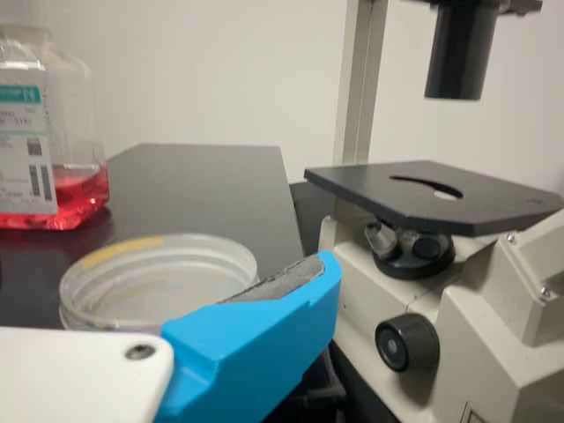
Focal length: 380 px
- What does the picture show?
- A blue and white gripper is near a clear round dish on a dark benchtop, with a microscope on the right and a bottle of red liquid on the left.
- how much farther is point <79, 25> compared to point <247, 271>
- about 82.3 cm
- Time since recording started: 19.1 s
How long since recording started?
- It has been 19.1 s since recording started.
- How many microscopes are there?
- There is one microscope.
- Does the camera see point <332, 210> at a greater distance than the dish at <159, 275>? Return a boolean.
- true
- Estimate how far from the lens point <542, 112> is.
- about 107.8 cm
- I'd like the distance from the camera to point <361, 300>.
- about 39.2 cm
